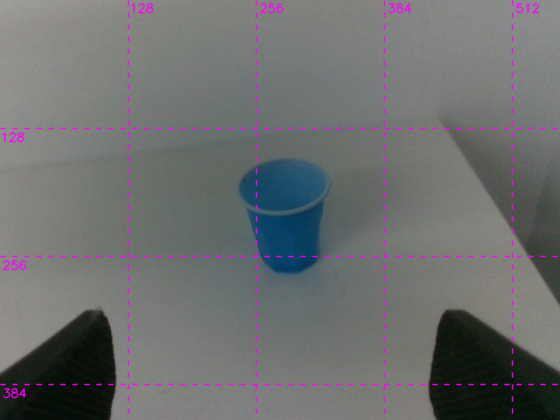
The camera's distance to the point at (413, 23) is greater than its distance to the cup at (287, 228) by 16.6 cm.
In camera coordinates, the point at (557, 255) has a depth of 68.8 cm.
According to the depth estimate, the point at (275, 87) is 58.0 cm from the camera.
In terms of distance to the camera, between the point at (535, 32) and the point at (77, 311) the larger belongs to the point at (535, 32).
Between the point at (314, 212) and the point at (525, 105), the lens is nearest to the point at (314, 212).
